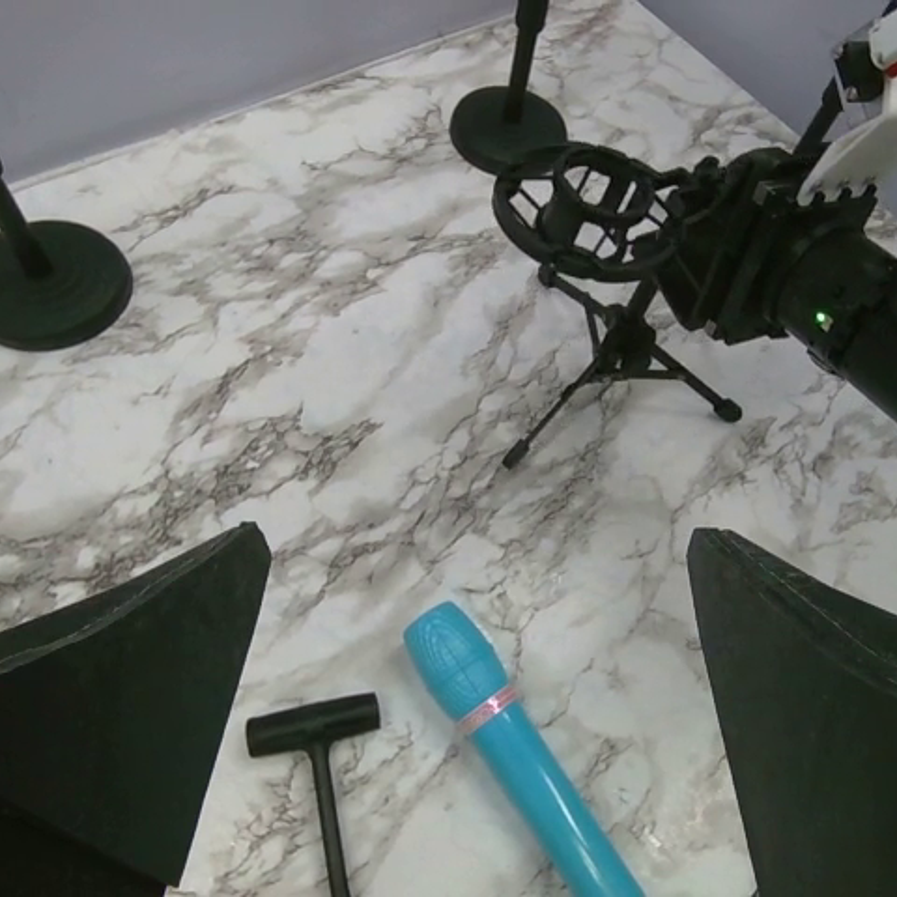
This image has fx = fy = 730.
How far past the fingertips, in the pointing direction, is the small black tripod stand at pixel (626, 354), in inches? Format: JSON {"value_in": 11.6}
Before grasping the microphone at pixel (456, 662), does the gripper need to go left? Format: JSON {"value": true}
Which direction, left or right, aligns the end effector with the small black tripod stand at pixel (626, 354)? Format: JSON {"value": "right"}
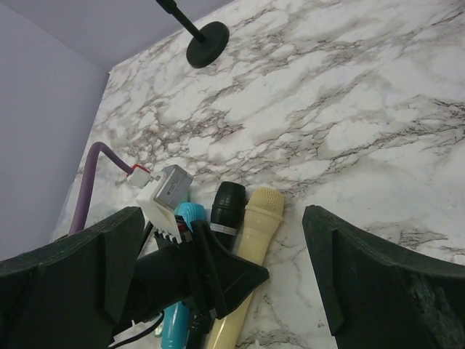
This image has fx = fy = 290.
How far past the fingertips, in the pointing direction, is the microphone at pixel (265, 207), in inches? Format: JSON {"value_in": 4.8}
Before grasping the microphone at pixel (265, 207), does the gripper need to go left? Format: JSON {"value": false}
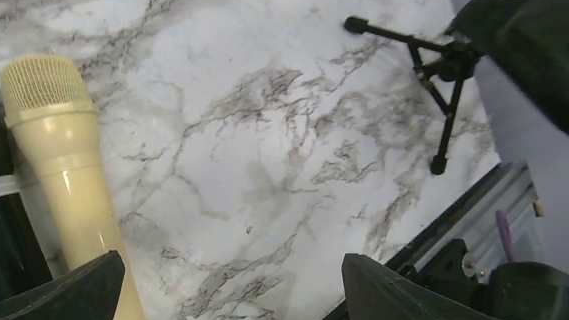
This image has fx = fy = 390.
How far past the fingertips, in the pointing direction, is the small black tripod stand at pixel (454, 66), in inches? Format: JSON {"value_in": 10.9}
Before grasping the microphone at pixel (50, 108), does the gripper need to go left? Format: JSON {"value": true}
